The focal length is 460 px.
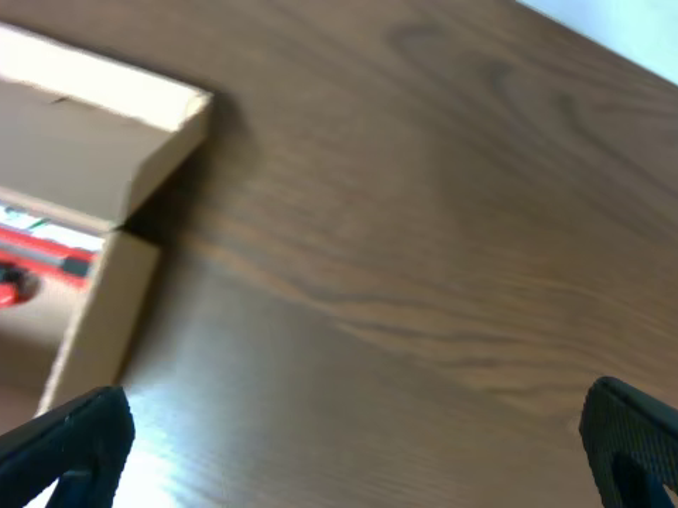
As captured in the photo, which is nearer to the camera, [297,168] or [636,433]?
[636,433]

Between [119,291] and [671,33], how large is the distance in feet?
1.644

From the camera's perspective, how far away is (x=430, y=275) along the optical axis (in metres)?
0.396

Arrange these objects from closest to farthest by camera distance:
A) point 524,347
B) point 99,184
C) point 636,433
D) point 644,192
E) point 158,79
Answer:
1. point 636,433
2. point 99,184
3. point 158,79
4. point 524,347
5. point 644,192

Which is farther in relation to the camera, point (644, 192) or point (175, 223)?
point (644, 192)

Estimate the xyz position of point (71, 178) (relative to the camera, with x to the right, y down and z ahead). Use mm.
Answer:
(-175, -49, 303)

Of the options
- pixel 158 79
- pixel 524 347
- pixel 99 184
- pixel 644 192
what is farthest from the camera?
pixel 644 192

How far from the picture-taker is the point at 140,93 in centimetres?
37.7

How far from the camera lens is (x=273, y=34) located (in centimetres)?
40.3

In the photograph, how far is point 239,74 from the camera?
1.302 feet

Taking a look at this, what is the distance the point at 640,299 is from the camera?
1.355 feet

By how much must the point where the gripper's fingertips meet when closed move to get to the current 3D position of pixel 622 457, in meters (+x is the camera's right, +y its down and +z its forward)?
(0.049, 0.003, -0.014)

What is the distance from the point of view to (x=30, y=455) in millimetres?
69

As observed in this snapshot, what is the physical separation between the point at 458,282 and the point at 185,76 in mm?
294

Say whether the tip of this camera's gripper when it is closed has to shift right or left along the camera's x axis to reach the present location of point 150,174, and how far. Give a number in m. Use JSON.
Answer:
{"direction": "left", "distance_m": 0.128}

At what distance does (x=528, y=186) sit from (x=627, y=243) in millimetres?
109

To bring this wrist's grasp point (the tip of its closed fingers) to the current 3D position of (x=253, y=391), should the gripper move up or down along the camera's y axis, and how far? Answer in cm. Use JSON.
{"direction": "down", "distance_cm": 7.6}

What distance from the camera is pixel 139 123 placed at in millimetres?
384

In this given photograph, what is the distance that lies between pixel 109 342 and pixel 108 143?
148 millimetres

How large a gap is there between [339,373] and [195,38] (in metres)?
0.311

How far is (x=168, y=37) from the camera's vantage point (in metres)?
0.393

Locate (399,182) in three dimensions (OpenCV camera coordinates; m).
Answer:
(0.053, -0.063, 0.401)

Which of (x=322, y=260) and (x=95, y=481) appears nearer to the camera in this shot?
(x=95, y=481)

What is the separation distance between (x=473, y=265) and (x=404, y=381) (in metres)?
0.117

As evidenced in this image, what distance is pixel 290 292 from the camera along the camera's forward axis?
38.3cm

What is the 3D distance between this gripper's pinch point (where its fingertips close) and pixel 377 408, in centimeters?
30.2

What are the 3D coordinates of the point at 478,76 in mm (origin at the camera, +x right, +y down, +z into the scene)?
(129, -165, 419)
